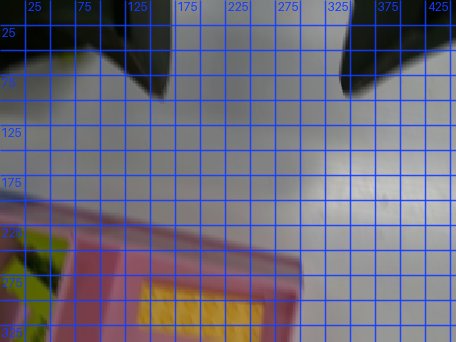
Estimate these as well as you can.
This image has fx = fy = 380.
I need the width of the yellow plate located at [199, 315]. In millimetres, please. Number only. 33
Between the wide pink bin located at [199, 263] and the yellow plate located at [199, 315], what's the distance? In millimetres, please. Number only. 81
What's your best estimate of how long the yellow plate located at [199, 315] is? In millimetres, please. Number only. 96
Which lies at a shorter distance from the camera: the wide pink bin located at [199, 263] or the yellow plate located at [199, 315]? wide pink bin
